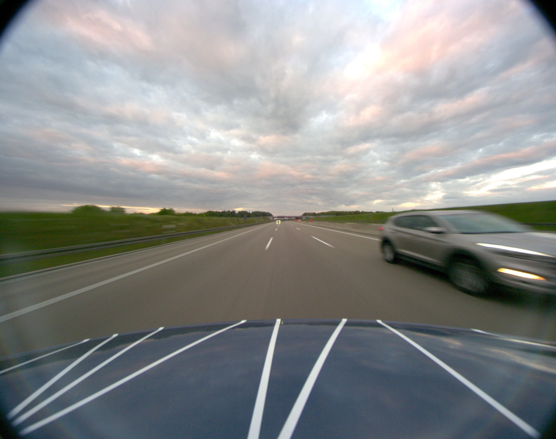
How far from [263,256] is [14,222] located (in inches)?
512

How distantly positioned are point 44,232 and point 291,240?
14248mm

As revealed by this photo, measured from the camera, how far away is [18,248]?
871 cm

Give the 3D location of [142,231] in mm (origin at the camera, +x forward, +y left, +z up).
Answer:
(16382, 11439, -854)

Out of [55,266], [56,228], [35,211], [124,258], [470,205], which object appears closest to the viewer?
[55,266]

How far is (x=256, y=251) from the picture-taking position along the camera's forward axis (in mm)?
10524

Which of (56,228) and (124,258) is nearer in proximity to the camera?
(124,258)

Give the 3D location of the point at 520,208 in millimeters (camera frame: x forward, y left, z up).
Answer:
(26268, -32426, 1735)

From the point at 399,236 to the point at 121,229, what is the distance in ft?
59.2

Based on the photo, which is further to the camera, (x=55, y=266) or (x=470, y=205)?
(x=470, y=205)

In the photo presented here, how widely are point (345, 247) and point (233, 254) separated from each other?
19.8 ft

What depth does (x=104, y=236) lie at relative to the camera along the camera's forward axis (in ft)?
43.1

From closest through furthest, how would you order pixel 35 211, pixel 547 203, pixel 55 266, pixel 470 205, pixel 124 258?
pixel 55 266 → pixel 124 258 → pixel 35 211 → pixel 547 203 → pixel 470 205

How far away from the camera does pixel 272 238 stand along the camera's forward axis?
16.9 meters

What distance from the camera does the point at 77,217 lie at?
12882 mm

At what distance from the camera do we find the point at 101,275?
20.9 feet

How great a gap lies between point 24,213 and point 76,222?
88.7 inches

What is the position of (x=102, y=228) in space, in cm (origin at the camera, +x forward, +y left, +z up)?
(1348, 1219, -49)

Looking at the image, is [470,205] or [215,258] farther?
[470,205]

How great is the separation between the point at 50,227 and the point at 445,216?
5158cm

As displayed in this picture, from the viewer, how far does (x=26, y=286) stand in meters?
5.56

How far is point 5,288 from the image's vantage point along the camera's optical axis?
544 centimetres

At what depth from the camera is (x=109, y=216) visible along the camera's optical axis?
14.7 m
